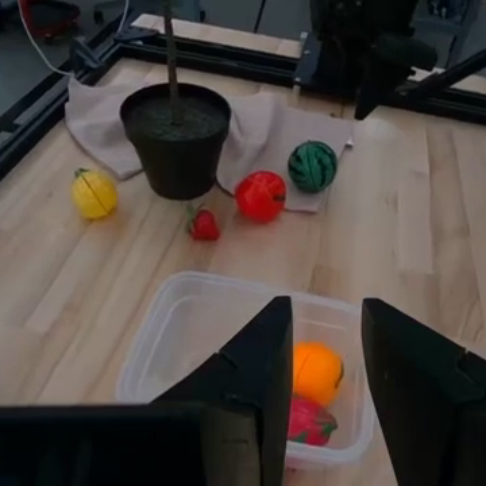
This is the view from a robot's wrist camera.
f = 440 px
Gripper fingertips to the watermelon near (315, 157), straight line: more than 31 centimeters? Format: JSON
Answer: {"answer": true}
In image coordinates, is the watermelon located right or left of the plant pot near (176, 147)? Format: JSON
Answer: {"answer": "right"}
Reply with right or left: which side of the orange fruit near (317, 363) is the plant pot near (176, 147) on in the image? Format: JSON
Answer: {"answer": "left"}
